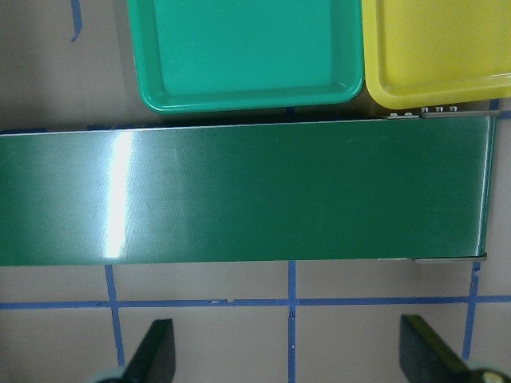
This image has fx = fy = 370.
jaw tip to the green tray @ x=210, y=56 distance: 34.9 centimetres
